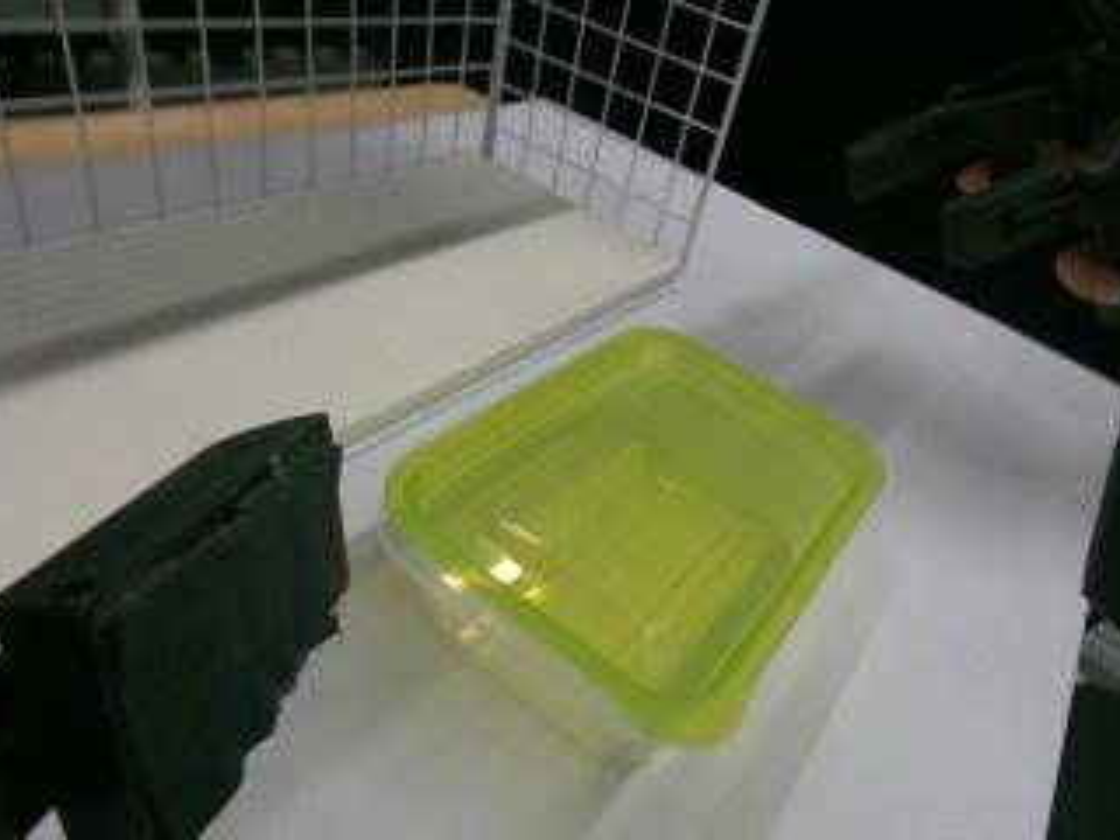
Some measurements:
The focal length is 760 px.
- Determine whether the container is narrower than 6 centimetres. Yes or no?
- no
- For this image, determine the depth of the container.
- 28.2 centimetres
